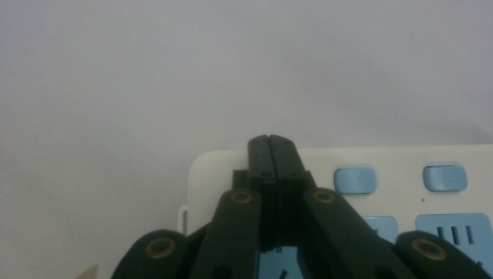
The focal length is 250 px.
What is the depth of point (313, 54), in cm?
15.9
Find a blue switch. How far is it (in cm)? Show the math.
Pixel: (444, 177)
Edges: (423, 178), (466, 178)
Size in the image = 466 - 423 = 43 px
True size ≈ 1.9 cm
Distance from the camera = focal length × true size / size in the image = 250 × 1.9 / 43 = 11.0 cm
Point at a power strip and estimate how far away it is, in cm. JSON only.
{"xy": [424, 183], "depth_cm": 11.5}
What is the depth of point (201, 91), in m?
0.15
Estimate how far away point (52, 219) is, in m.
0.13
